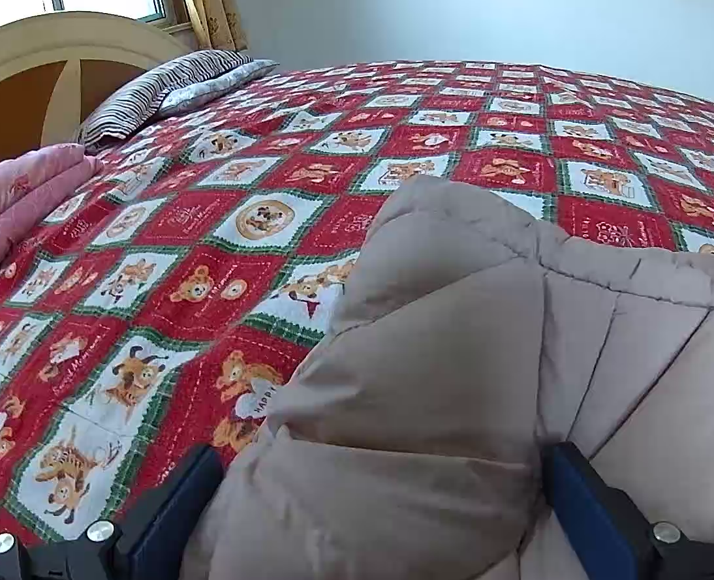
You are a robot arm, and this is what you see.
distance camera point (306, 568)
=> 7.1 cm
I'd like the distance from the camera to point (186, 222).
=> 36.6 cm
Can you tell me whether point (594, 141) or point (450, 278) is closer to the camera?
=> point (450, 278)
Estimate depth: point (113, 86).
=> 107.6 cm
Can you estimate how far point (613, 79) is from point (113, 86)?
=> 153.8 cm
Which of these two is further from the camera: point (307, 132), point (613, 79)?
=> point (613, 79)
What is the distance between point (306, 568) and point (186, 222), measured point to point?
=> 35.6 cm
